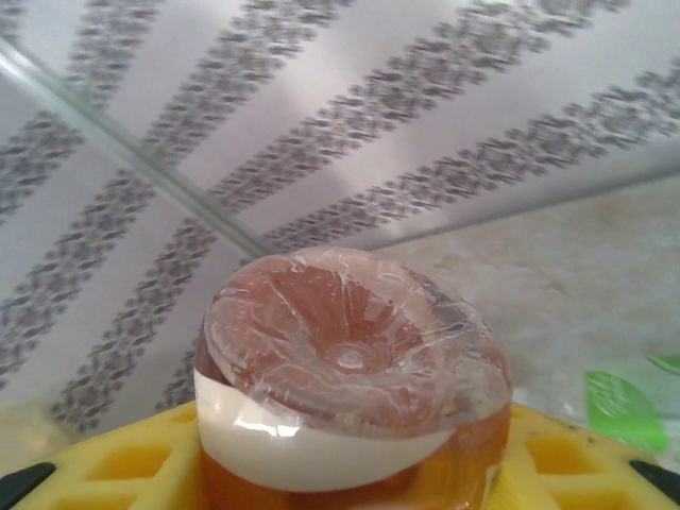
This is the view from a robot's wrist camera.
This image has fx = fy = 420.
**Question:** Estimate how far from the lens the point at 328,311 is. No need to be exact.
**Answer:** 8 centimeters

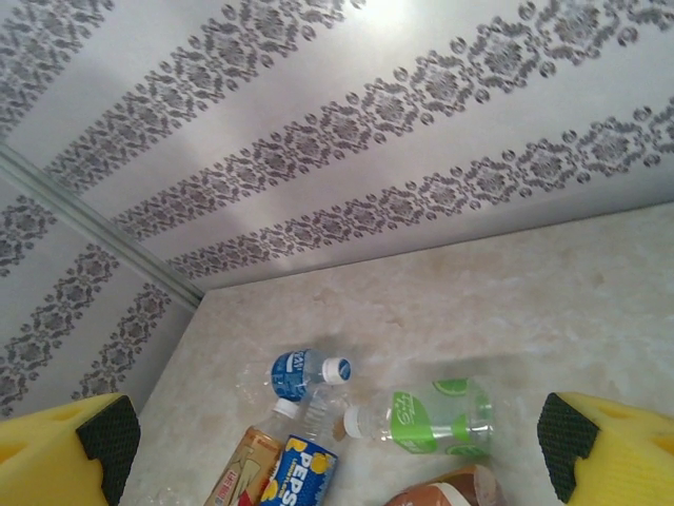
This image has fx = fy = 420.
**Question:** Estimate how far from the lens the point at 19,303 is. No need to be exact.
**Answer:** 69 centimeters

